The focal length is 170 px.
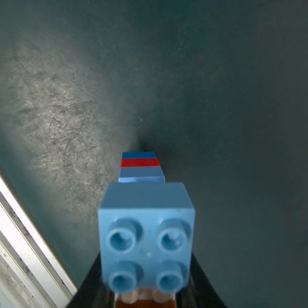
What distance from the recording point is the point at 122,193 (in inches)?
2.53

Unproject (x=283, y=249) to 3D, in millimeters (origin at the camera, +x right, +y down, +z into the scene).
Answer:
(199, 139, 290)

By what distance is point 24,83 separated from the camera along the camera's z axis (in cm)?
16.9

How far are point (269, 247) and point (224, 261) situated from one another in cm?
7.2

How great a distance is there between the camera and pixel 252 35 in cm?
19.5

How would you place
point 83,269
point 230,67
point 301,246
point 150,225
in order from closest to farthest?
point 150,225 < point 230,67 < point 83,269 < point 301,246

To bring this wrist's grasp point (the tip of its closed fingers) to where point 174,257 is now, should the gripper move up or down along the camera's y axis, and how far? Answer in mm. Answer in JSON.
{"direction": "up", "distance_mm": 16}

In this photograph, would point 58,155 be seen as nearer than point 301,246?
Yes

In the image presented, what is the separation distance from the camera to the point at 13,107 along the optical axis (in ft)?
0.568

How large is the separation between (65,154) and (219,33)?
21.1cm

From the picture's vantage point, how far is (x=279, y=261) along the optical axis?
0.971 feet

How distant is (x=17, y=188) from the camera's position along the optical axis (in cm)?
19.8

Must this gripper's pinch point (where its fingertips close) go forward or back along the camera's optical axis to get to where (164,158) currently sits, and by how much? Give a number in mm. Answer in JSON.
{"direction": "forward", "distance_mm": 122}

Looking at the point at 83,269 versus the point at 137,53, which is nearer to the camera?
the point at 137,53

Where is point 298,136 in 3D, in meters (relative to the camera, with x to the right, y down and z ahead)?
(0.183, -0.021, 0.238)

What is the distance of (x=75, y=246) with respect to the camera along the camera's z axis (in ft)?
0.762

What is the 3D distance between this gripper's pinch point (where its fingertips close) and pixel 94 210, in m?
0.146

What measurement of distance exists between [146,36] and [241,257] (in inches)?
12.43

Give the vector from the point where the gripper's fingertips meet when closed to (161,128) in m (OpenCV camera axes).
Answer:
(0.017, -0.077, 0.111)

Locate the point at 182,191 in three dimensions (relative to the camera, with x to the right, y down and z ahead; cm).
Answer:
(1.1, 1.3, 6.8)

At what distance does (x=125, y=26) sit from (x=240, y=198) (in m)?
0.245

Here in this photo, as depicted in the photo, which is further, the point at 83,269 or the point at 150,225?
the point at 83,269

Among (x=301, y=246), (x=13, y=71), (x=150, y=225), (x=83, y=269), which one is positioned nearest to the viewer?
(x=150, y=225)

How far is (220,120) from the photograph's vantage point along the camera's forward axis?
0.215 meters

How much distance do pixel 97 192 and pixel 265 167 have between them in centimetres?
22.2

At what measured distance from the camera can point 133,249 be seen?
58 millimetres

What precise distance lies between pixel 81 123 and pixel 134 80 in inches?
2.93
